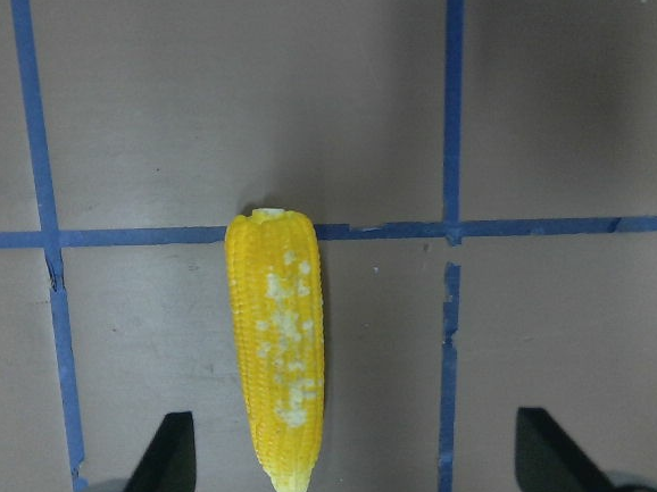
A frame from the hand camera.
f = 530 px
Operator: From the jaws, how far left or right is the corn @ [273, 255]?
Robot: 0.032 metres to the left
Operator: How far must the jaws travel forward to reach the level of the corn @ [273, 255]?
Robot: 0.112 metres
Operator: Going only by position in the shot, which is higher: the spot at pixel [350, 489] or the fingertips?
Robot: the fingertips
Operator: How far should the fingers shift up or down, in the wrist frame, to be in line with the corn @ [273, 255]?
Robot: 0.034 metres up
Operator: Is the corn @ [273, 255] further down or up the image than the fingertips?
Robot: up
